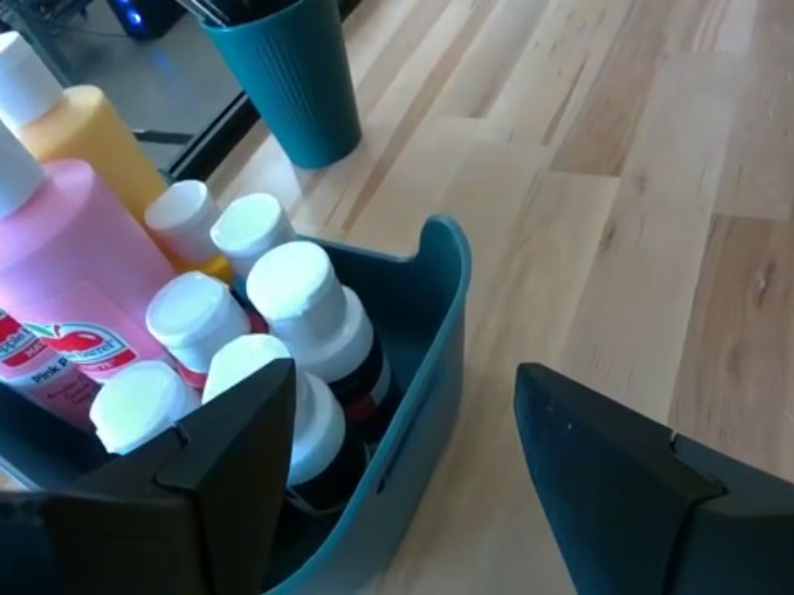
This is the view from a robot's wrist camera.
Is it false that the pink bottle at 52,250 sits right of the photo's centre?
Yes.

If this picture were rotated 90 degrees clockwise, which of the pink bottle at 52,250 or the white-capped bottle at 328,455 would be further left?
The white-capped bottle.

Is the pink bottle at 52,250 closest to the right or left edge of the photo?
Left.

